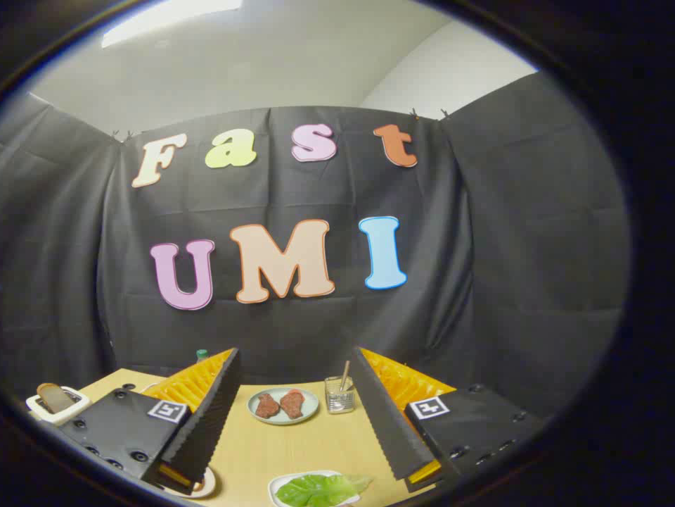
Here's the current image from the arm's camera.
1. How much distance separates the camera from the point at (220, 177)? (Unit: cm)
Somewhere near 78.8 centimeters.
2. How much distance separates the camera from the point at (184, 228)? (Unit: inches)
29.7 inches or so.
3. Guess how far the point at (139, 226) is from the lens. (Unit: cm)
71.3 centimeters or so.
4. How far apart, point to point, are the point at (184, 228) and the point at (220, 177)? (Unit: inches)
It comes to 10.8 inches.
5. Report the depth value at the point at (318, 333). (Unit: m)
0.800 meters, roughly.
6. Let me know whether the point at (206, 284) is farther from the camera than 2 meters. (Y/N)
N
